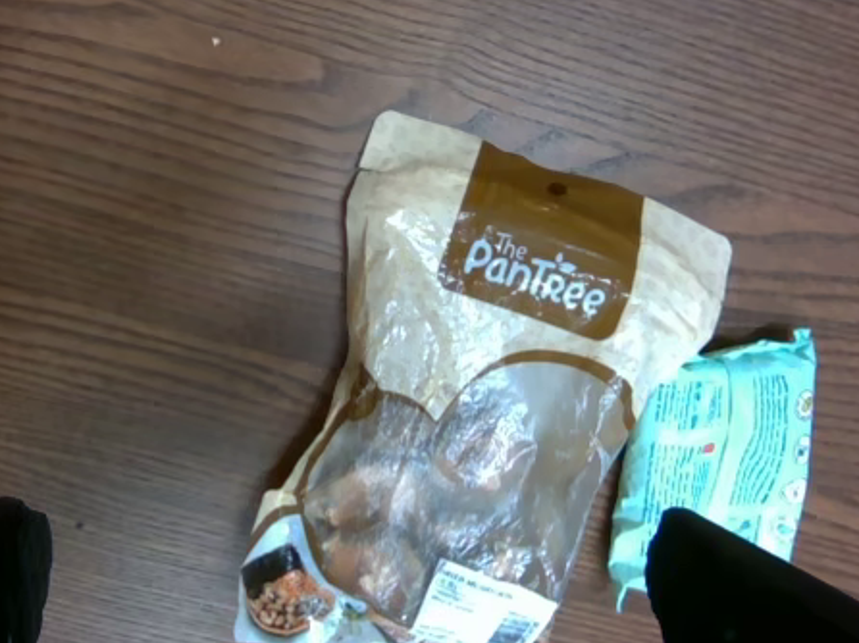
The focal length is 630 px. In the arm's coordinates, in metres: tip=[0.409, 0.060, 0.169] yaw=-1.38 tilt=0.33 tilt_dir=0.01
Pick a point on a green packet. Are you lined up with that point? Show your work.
Green packet: at (717, 449)
Going straight down, the gripper lands at: (314, 341)
Gap right in the image: about 0.165 m
Gap up in the image: about -0.041 m
Image right, in the arm's axes = (cos(yaw), sin(yaw)) = (cos(-1.38), sin(-1.38)) = (0.190, -0.982)
Image up, in the arm's axes = (-sin(yaw), cos(yaw)) = (0.982, 0.190)
Move = gap right * image right + gap up * image up = 0.165 * (0.190, -0.982) + (-0.041) * (0.982, 0.190) = (-0.009, -0.170) m
Goal = tip + move = (0.409, 0.060) + (-0.009, -0.170) = (0.400, -0.110) m
Length of the move = sqrt((-0.009)^2 + (-0.170)^2) = 0.170 m
Lined up (within 0.02 m)? 0.170 >= 0.02, so no
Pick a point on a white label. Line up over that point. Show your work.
White label: at (482, 615)
Going straight down, the gripper lands at: (314, 341)
Gap right in the image: about 0.066 m
Gap up in the image: about -0.105 m
Image right, in the arm's axes = (cos(yaw), sin(yaw)) = (cos(-1.38), sin(-1.38)) = (0.190, -0.982)
Image up, in the arm's axes = (-sin(yaw), cos(yaw)) = (0.982, 0.190)
Move = gap right * image right + gap up * image up = 0.066 * (0.190, -0.982) + (-0.105) * (0.982, 0.190) = (-0.091, -0.085) m
Goal = tip + move = (0.409, 0.060) + (-0.091, -0.085) = (0.318, -0.025) m
Length of the move = sqrt((-0.091)^2 + (-0.085)^2) = 0.125 m
Lined up to begin with (within 0.02 m)? 0.125 >= 0.02, so no
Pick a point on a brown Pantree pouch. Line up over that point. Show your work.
Brown Pantree pouch: at (538, 282)
Going straight down, the gripper lands at: (314, 341)
Gap right in the image: about 0.084 m
Gap up in the image: about 0.029 m
Image right, in the arm's axes = (cos(yaw), sin(yaw)) = (cos(-1.38), sin(-1.38)) = (0.190, -0.982)
Image up, in the arm's axes = (-sin(yaw), cos(yaw)) = (0.982, 0.190)
Move = gap right * image right + gap up * image up = 0.084 * (0.190, -0.982) + 0.029 * (0.982, 0.190) = (0.044, -0.077) m
Goal = tip + move = (0.409, 0.060) + (0.044, -0.077) = (0.453, -0.017) m
Length of the move = sqrt(0.044^2 + (-0.077)^2) = 0.089 m
Lined up to begin with (within 0.02 m)? 0.089 >= 0.02, so no
